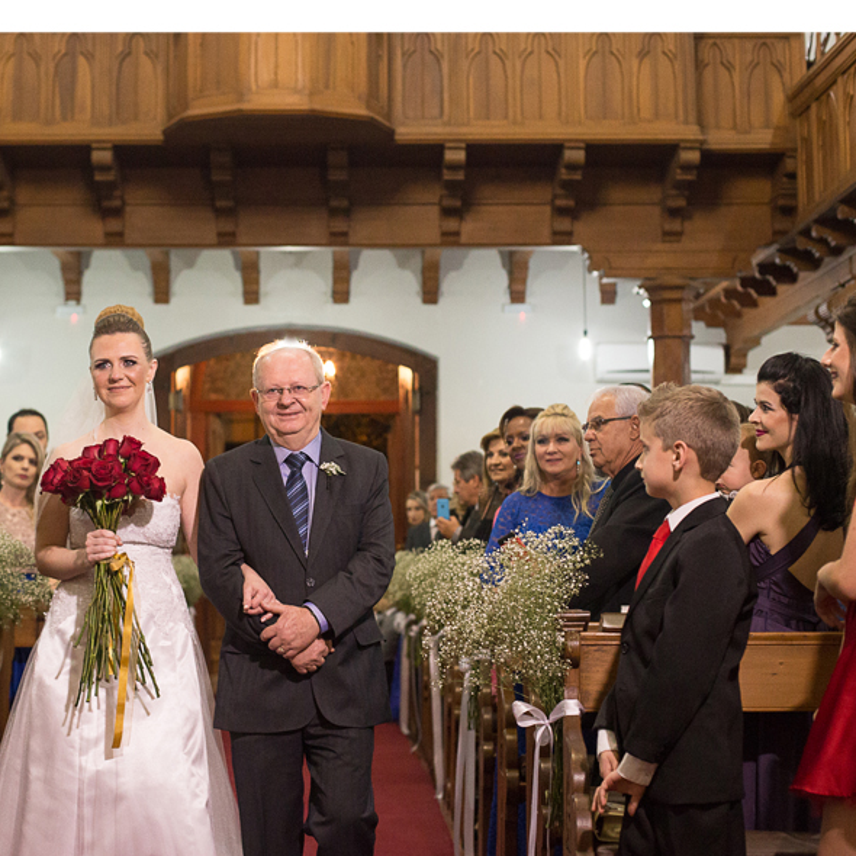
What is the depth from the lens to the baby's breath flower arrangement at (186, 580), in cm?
855.5
